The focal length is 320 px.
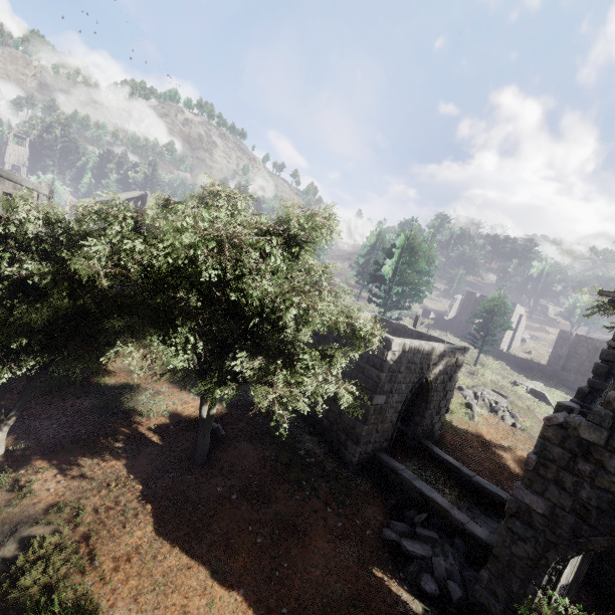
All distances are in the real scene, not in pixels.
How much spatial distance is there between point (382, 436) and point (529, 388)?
23620 millimetres

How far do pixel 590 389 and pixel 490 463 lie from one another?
820cm

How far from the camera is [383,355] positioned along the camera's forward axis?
37.6 ft

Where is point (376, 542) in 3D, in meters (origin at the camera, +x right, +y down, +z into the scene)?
(2.03, 6.91, 9.41)

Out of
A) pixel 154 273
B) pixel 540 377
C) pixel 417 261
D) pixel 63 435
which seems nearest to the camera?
pixel 154 273

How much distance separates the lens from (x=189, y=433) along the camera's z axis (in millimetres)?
11438

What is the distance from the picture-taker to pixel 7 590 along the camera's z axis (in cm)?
589

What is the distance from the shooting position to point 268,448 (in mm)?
11466

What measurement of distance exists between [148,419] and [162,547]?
5.29 meters

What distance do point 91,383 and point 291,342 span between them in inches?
462

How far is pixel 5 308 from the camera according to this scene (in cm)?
842

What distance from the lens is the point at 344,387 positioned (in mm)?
7737

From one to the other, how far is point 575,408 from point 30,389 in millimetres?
15373

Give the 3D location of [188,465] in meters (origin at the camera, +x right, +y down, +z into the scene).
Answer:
(-3.66, 4.87, 9.82)

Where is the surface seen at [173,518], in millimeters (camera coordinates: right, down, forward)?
(-3366, 5286, 7998)

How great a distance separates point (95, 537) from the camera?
7224 millimetres

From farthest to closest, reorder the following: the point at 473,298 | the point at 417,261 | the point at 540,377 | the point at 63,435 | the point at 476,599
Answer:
the point at 473,298, the point at 540,377, the point at 417,261, the point at 63,435, the point at 476,599

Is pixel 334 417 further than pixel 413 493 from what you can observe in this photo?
Yes

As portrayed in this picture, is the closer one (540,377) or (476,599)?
(476,599)

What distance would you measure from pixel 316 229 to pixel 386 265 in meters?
20.3

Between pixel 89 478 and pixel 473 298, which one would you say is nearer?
pixel 89 478

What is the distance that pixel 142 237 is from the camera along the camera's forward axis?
7200mm

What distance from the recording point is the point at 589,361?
3385 cm
